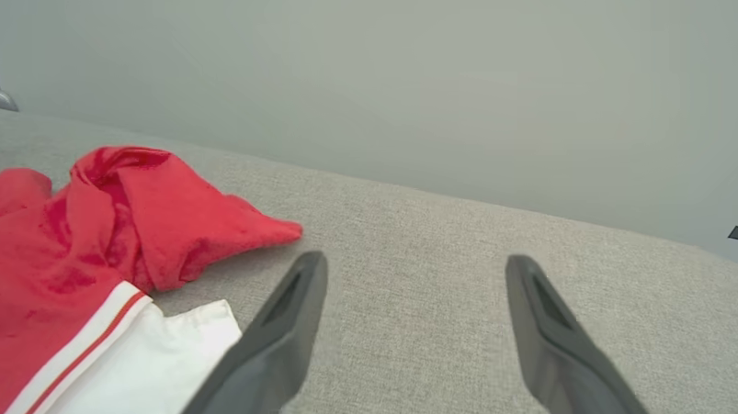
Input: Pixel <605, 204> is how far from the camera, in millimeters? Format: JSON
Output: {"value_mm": 591}
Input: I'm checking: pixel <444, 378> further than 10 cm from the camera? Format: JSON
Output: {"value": true}
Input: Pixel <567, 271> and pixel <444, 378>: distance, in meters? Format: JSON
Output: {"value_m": 0.153}
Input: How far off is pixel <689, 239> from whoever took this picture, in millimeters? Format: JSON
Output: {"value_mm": 583}
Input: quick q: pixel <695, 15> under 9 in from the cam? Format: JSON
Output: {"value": false}
